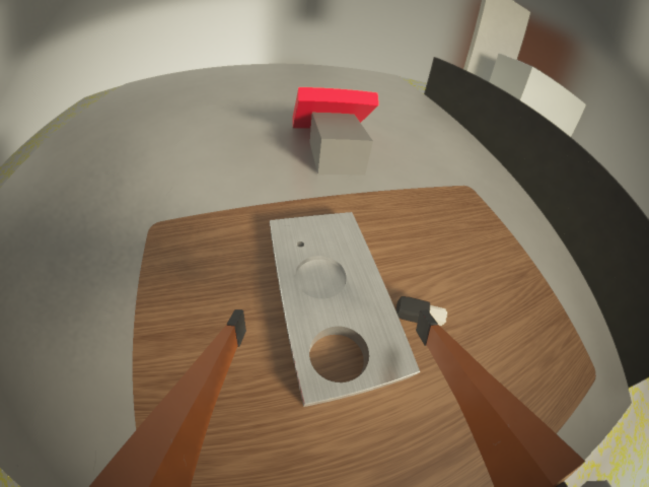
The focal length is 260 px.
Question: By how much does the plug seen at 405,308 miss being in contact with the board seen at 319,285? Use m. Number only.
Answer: 0.005

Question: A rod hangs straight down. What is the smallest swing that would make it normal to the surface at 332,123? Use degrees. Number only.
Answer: 0

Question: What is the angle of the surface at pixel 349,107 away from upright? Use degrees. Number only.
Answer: 46

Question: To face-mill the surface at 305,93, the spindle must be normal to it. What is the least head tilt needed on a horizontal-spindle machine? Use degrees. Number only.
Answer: 42

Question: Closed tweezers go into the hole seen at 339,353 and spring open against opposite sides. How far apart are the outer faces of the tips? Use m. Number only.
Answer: 0.038

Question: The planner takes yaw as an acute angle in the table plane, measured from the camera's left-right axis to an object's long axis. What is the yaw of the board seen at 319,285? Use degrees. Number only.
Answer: 76

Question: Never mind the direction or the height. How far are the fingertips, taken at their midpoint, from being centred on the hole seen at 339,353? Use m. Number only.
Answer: 0.013

